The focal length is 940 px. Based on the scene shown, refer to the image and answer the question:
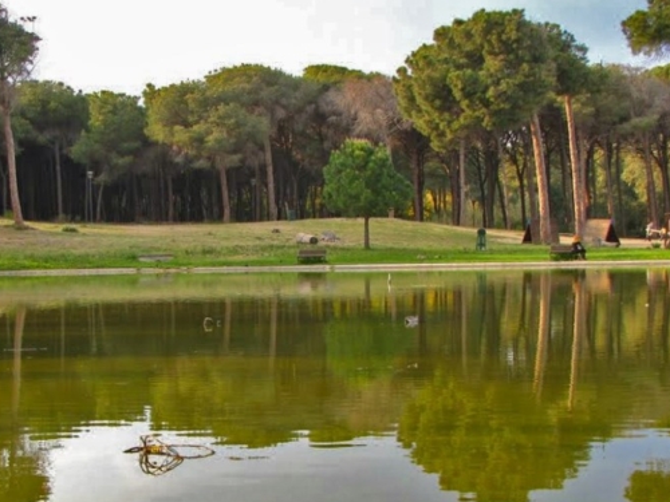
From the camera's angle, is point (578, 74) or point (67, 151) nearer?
point (578, 74)

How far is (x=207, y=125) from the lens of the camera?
63521 mm

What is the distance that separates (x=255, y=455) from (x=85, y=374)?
5.24 meters

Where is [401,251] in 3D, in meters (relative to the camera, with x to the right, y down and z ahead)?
(3.19, 0.00, 45.98)

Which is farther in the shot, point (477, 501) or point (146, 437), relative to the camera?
point (146, 437)

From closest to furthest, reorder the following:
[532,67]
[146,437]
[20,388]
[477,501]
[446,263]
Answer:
[477,501] < [146,437] < [20,388] < [446,263] < [532,67]

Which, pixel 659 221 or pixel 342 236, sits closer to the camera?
pixel 342 236

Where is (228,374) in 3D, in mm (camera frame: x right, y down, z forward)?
(-1458, 1688, 12872)

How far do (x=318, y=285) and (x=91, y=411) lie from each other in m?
19.2

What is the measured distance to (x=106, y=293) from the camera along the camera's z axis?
2705cm

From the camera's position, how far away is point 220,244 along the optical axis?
4757cm

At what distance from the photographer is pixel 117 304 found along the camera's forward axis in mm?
23531

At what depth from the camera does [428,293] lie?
25848 millimetres

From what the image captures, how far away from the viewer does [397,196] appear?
1813 inches

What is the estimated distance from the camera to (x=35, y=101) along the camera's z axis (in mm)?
71880

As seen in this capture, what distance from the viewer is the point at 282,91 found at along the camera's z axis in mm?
68144

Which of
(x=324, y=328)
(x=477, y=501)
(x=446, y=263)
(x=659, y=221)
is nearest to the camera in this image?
(x=477, y=501)

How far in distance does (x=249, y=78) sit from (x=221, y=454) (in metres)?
62.2

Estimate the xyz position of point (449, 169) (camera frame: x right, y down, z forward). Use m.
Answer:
(8.48, -6.07, 70.86)

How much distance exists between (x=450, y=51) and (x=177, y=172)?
31.8 m

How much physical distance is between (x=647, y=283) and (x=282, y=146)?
47.4 meters

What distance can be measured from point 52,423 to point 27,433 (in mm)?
499

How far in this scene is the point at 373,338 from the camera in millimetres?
16527
